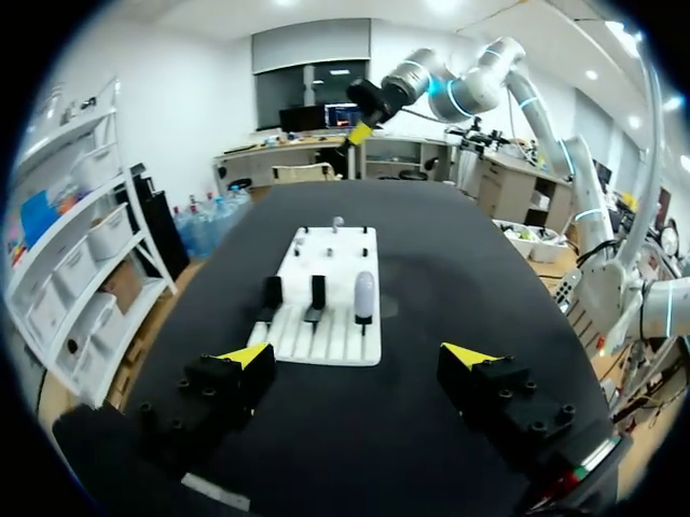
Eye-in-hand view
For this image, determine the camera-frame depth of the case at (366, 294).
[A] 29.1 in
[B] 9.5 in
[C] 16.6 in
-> B
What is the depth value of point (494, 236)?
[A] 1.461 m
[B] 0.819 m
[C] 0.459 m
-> C
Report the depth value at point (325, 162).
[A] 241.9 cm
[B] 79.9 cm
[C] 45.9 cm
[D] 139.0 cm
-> A
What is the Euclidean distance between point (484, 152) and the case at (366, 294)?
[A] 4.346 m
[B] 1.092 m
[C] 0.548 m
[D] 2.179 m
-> D
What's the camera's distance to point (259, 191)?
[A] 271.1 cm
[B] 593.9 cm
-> A
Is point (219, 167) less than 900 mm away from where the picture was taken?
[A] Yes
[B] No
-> B
